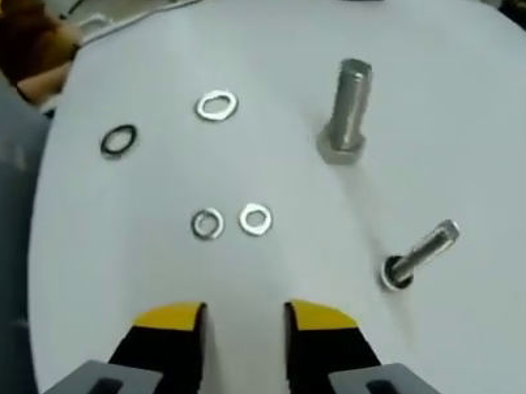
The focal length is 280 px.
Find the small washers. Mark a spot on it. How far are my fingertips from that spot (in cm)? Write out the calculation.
Where the fingertips would meet: pixel (243, 308), depth: about 12.5 cm
Small washers: pixel (209, 225), depth: about 15.9 cm
Ahead = object depth - fingertip depth = 15.9 - 12.5 = 3.4 cm
Right of the fingertips: about -1.9 cm
Down from the fingertips: about -3.7 cm
Total distance = sqrt(ahead^2 + right^2 + down^2) = sqrt(3.4^2 + (-1.9)^2 + (-3.7)^2) = 5.4 cm
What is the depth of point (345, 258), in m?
0.138
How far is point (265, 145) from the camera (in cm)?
19.0
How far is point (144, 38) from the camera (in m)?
0.325
